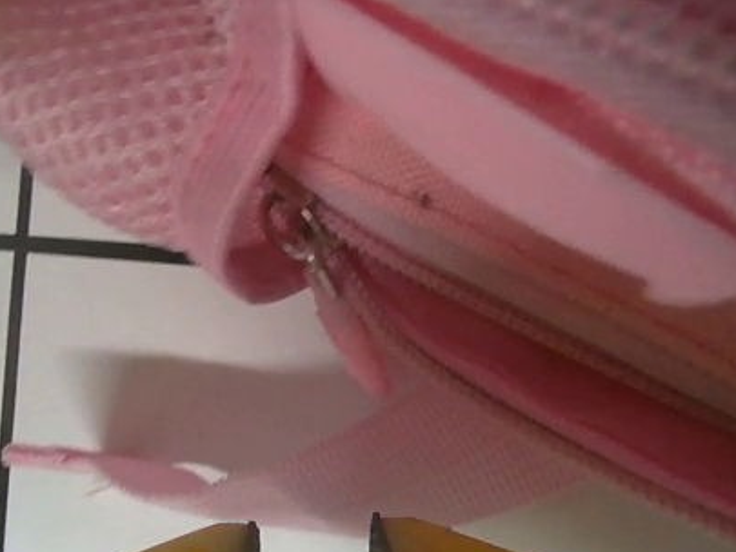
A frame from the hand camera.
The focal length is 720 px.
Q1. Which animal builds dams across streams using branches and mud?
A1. The beaver.

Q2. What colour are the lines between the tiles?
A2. The lines between the tiles are black.

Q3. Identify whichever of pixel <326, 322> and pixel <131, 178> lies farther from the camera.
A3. Pixel <326, 322>

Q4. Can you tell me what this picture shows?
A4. It shows a close-up of a pink fabric bag with a partly open zipper, resting on a white tiled surface.

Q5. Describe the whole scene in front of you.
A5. A pink bag with mesh fabric and an open zipper fills much of the view, and a pink strap trails out beneath it. It lies on white tiles with dark lines between them. The tips of my two yellowish gripper fingers show at the bottom edge.

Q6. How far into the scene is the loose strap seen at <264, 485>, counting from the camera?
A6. About 13.4 centimetres

